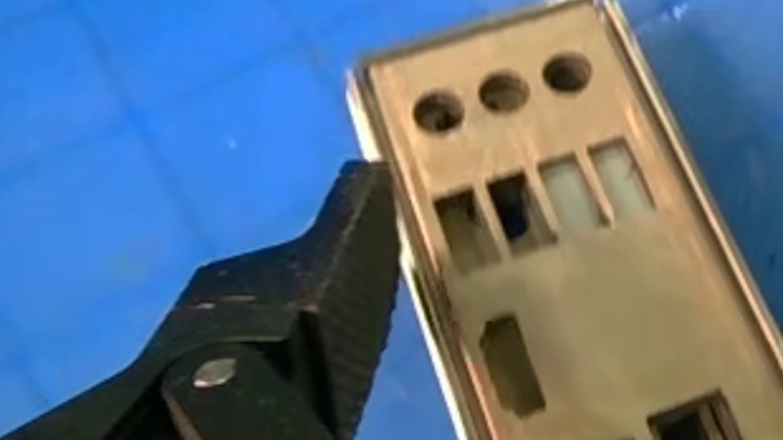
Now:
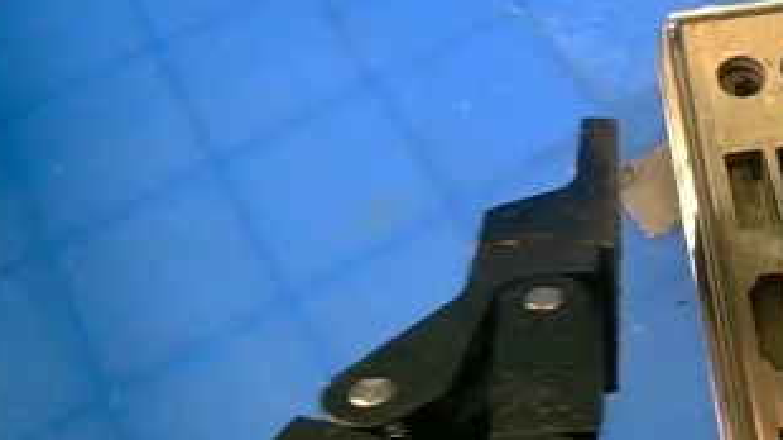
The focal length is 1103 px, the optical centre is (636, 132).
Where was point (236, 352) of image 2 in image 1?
out of view
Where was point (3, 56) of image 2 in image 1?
out of view
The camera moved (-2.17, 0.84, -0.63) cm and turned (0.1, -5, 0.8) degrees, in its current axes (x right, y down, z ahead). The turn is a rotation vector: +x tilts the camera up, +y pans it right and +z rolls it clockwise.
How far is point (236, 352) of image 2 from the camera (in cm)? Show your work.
Match in image 1: out of view, so can't triangulate
Depth: about 17.3 cm
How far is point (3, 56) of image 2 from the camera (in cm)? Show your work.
Match in image 1: out of view, so can't triangulate
Depth: about 20.6 cm
